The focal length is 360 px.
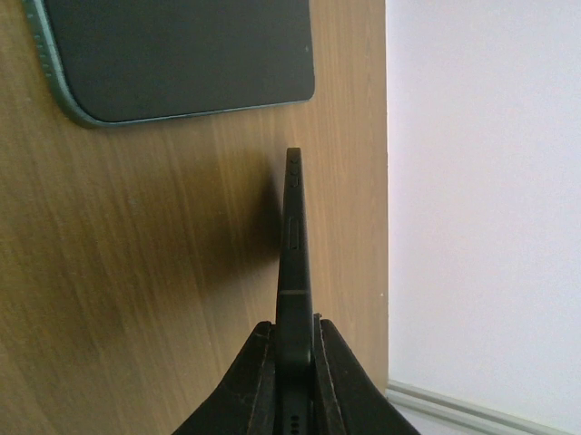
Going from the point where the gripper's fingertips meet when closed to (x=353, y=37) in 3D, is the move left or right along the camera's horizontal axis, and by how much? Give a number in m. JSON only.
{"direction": "right", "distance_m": 0.049}

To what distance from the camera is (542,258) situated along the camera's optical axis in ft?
1.311

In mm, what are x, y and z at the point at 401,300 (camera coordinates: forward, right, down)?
(509, 157, 117)

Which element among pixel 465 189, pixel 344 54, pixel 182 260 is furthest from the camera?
pixel 465 189

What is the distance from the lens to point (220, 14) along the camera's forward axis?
5.41 inches

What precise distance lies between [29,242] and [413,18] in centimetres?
40.5

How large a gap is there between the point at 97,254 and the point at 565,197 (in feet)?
1.416

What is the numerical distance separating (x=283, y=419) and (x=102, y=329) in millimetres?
72

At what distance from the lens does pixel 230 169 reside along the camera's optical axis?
0.165 meters

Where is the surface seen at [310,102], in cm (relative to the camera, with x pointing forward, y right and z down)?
(23.2, 1.2, -7.6)

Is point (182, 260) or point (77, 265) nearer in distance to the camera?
point (77, 265)

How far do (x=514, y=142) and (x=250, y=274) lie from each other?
33.2cm

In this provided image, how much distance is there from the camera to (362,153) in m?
0.332

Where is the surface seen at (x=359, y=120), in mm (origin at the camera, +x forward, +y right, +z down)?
(317, 61, -88)

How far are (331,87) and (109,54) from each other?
18.2 cm

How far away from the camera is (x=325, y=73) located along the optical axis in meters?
0.246

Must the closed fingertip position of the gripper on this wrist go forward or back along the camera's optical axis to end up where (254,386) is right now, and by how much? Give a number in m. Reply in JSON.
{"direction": "back", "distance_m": 0.033}

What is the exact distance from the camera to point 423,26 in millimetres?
370

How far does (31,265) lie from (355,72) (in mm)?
273

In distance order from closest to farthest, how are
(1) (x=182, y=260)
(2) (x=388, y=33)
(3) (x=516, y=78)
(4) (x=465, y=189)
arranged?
1. (1) (x=182, y=260)
2. (3) (x=516, y=78)
3. (2) (x=388, y=33)
4. (4) (x=465, y=189)

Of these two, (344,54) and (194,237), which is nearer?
(194,237)

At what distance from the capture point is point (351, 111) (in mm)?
296

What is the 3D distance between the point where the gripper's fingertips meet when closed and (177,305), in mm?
67

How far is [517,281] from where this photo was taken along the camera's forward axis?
1.386 feet

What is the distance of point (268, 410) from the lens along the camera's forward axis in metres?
0.065

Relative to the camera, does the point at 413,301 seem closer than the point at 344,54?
No

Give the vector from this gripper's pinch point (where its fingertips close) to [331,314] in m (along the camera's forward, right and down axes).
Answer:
(0.203, 0.033, 0.048)
